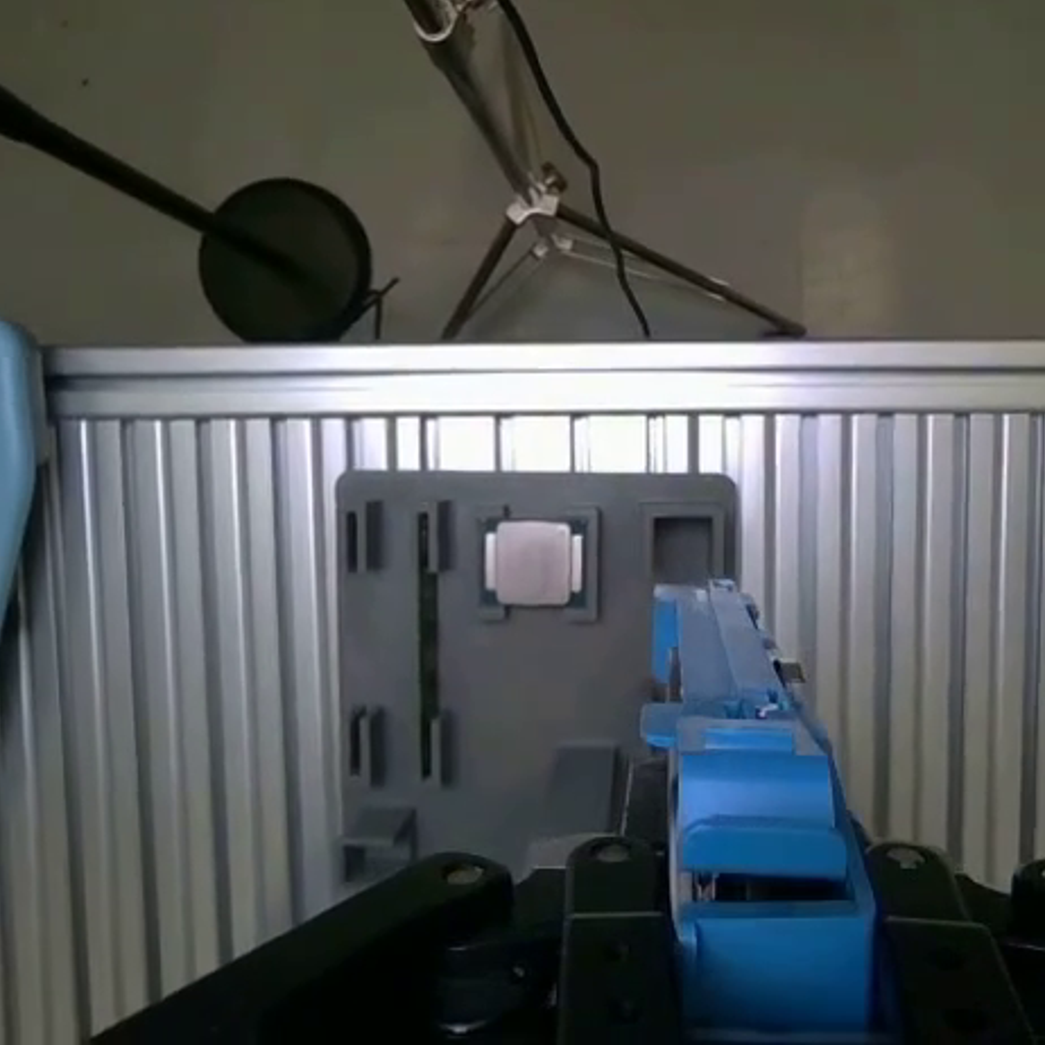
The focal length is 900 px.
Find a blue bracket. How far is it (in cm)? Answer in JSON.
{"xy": [774, 910], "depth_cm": 10.3}
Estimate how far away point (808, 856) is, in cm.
10.9
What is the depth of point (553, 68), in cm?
124.5
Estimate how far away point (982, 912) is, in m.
0.112
